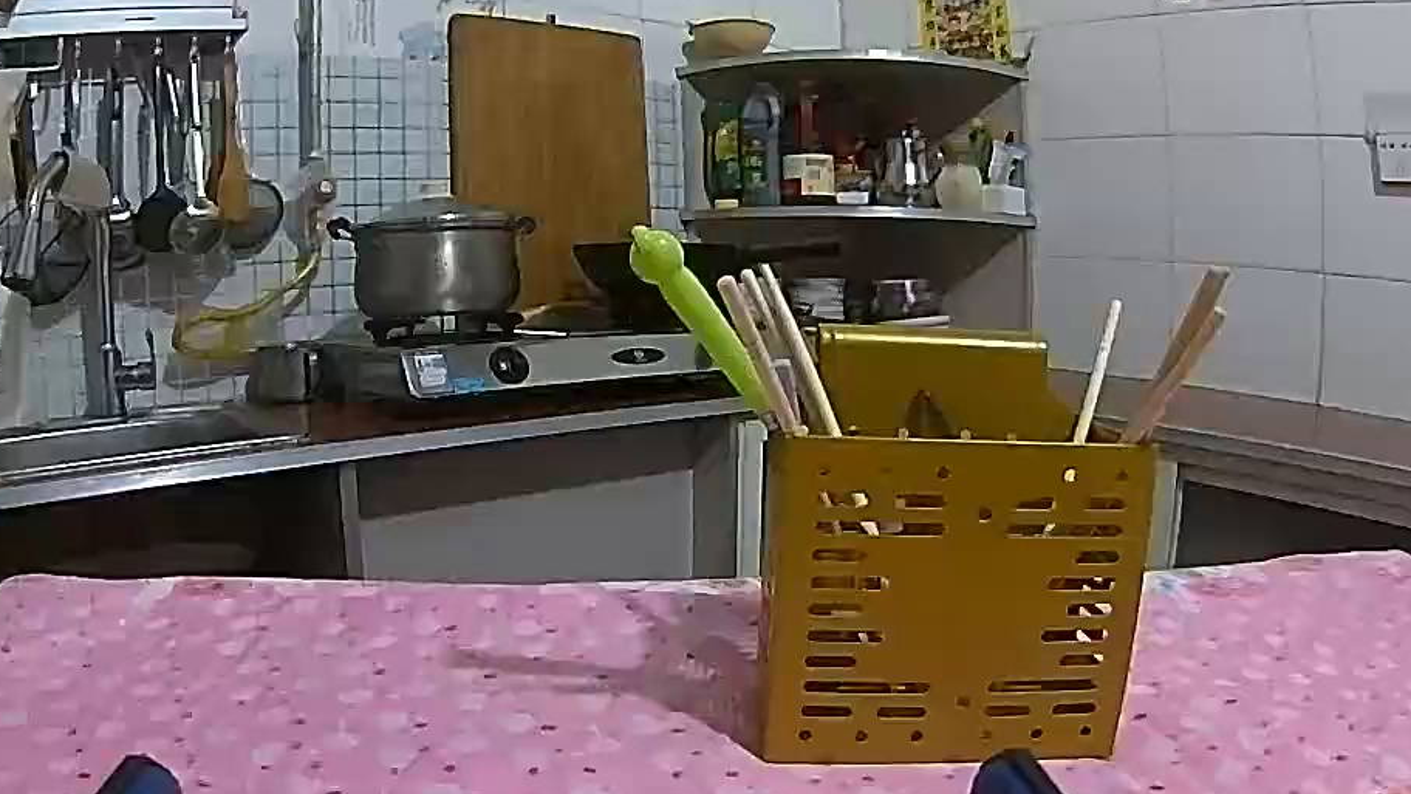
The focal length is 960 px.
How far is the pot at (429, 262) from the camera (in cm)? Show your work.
Physical span ~ 16.7 cm
Opposite edges: (428, 198), (439, 316)
Span in the image = sqrt((439 - 428)**2 + (316 - 198)**2) = 119 px
Depth = focal length * physical span / span in the image = 960 * 16.7 / 119 = 134.7 cm
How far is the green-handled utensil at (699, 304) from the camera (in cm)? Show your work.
Physical span ~ 6.7 cm
Opposite edges: (634, 228), (757, 373)
Span in the image = sqrt((757 - 634)**2 + (373 - 228)**2) = 190 px
Depth = focal length * physical span / span in the image = 960 * 6.7 / 190 = 33.9 cm
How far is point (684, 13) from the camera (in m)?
1.884
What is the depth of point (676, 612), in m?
0.510
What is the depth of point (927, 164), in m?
1.734
